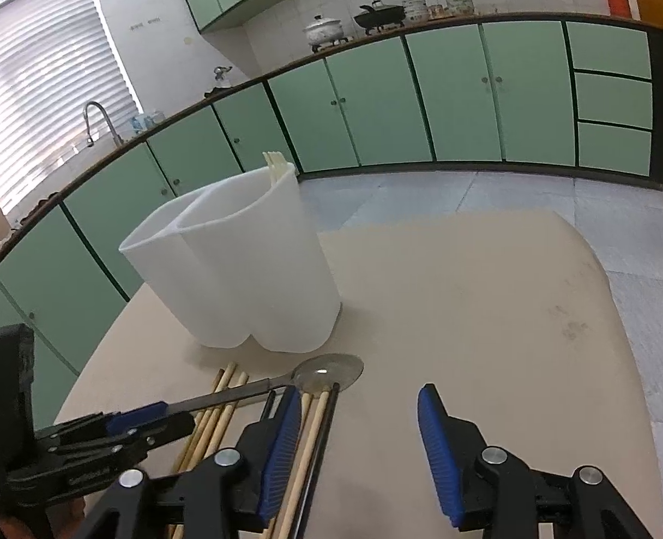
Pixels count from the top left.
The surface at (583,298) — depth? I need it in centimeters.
18.1 centimeters
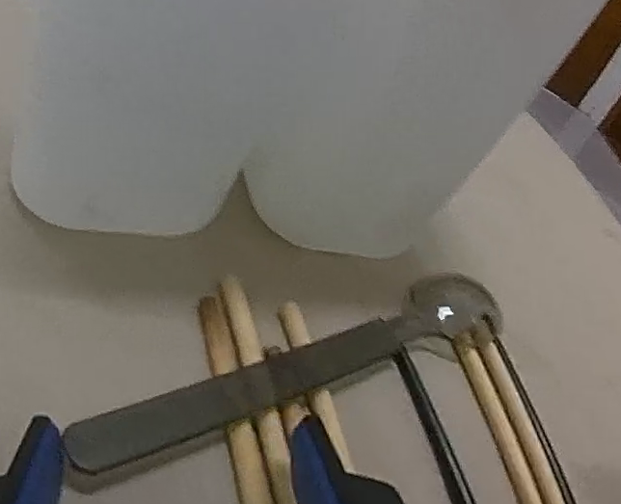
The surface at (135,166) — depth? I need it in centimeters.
14.9 centimeters
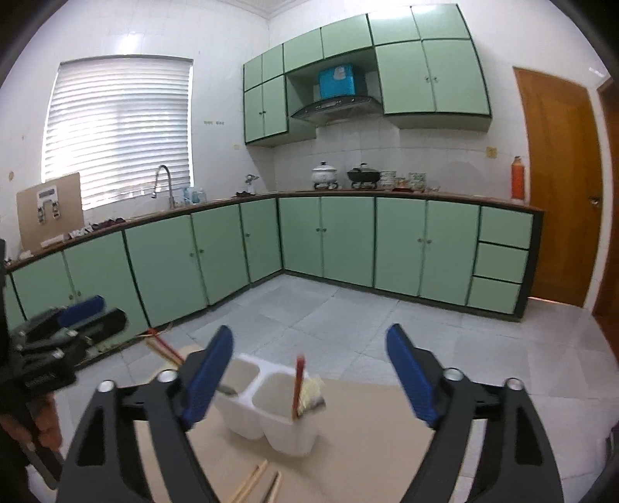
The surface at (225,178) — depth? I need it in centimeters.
214.0 centimeters
